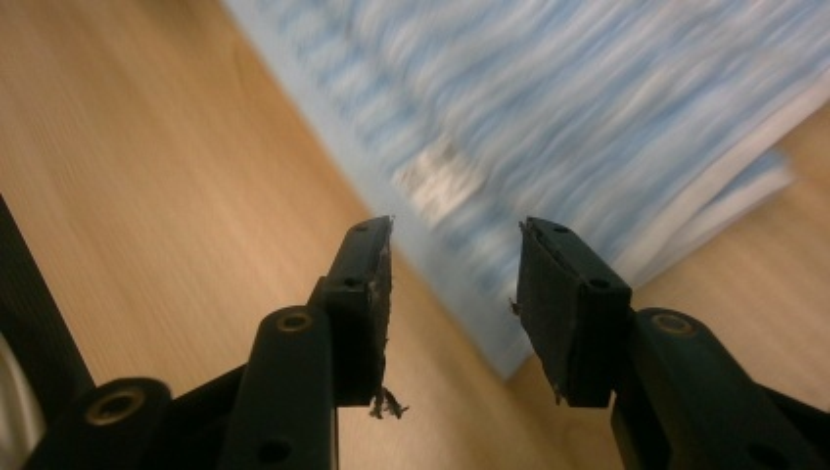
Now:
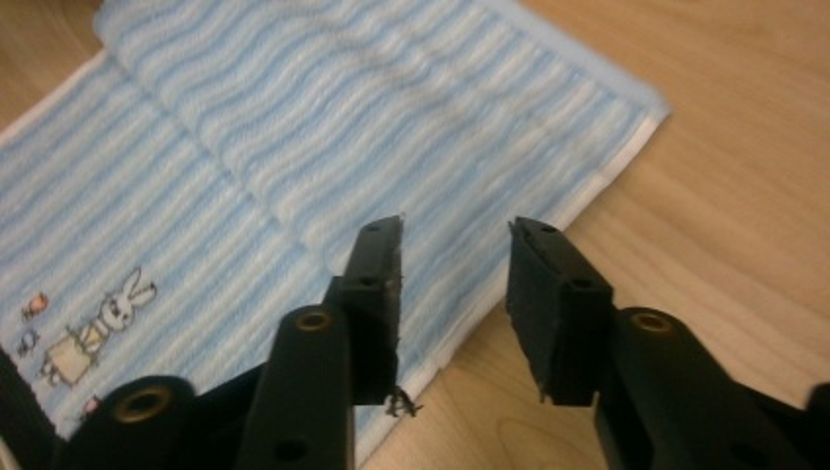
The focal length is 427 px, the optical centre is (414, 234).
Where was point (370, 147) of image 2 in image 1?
[433, 80]
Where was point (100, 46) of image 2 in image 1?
out of view
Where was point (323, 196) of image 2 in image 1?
[372, 134]
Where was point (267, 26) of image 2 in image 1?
out of view
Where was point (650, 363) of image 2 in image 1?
on the gripper
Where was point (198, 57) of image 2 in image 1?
out of view
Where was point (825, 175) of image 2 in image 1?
out of view
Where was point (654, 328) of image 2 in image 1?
on the gripper
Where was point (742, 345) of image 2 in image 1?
out of view
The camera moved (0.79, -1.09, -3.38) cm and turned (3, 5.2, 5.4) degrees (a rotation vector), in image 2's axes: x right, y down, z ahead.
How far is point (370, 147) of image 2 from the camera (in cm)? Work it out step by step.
In image 1: (433, 80)
Lens distortion: small
Corrected for the turn = (433, 80) rotated by (-3, -5.2, -5.4) degrees = (381, 105)
Disparity in y = 105 - 147 = -42 px
Pixels from centre = 105 - 234 = -129 px
Depth = (focal length × move down - pixels from centre × move ahead) / disparity = (427 × (-1.09) - (-129) × (-3.38)) / (-42) = (-465.43 - 436.02) / (-42) = -901.45 / (-42) = 21.5 cm
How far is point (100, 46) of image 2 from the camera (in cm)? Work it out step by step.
In image 1: out of view, so can't triangulate
Depth ≈ 25.1 cm
